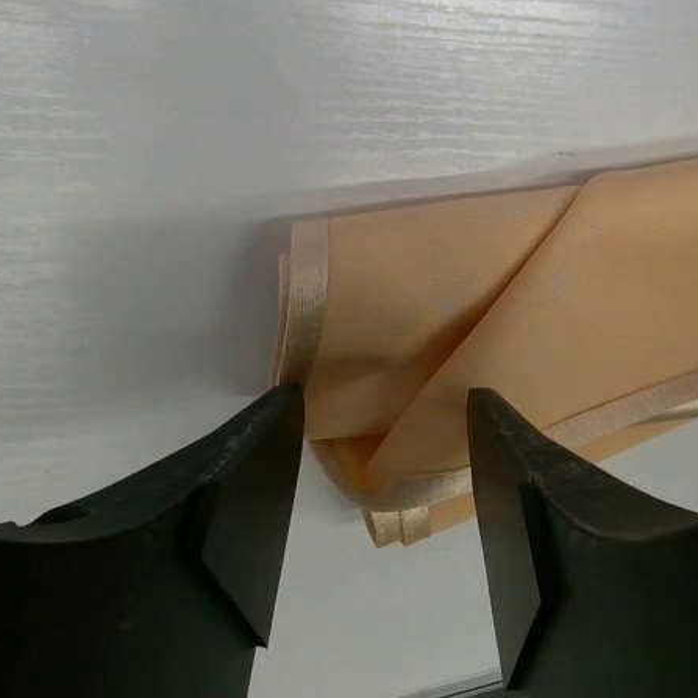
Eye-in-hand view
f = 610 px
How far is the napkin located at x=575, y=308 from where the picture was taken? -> 169 mm
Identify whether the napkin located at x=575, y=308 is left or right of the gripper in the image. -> Right
